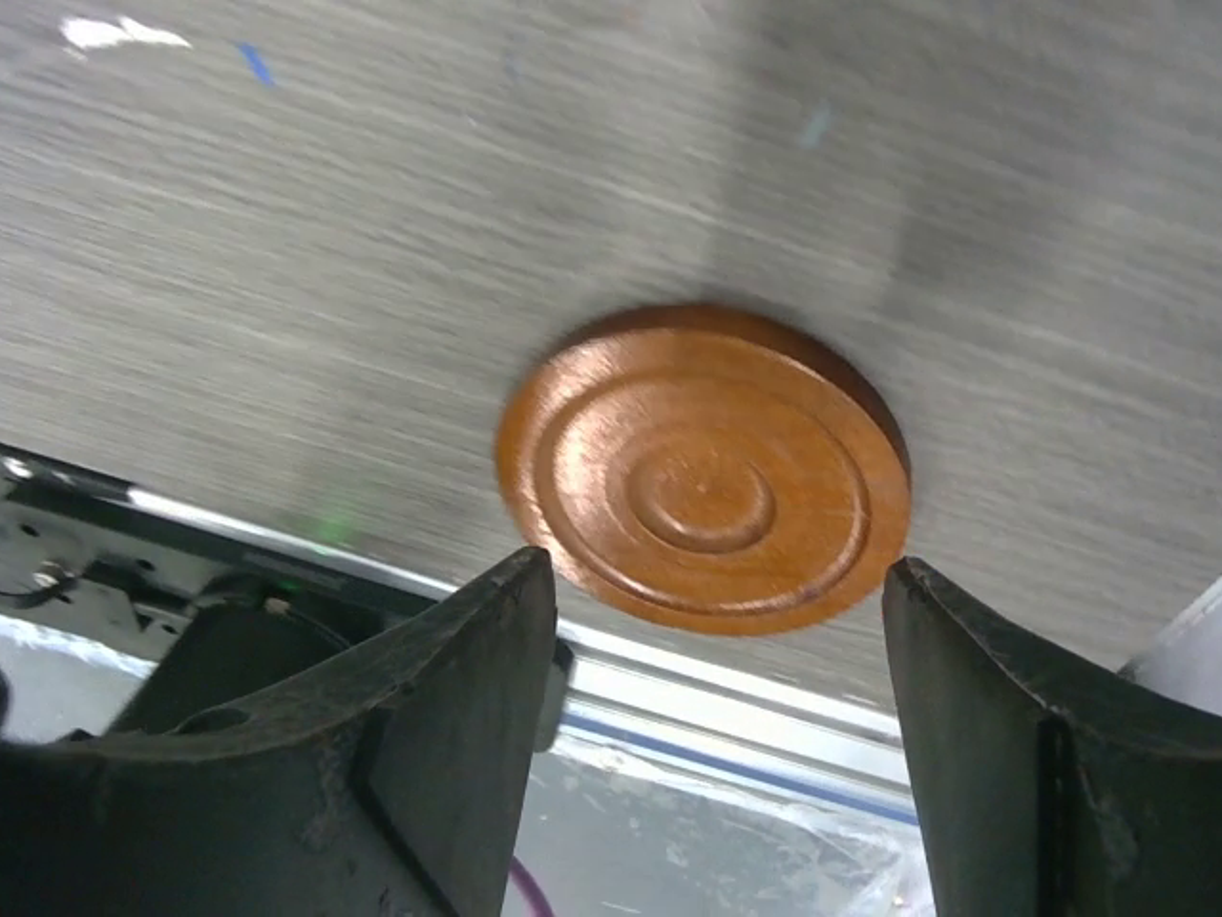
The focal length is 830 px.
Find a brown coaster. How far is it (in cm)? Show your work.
Pixel: (705, 478)
Edge pixels: (502, 423), (907, 513)
Apparent span = sqrt((907 - 502)**2 + (513 - 423)**2) = 415 px
Actual span ~ 10.7 cm
Depth = focal length * actual span / apparent span = 830 * 10.7 / 415 = 21.4 cm
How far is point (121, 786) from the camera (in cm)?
4.5
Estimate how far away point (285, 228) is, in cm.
19.3
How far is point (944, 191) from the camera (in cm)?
16.2
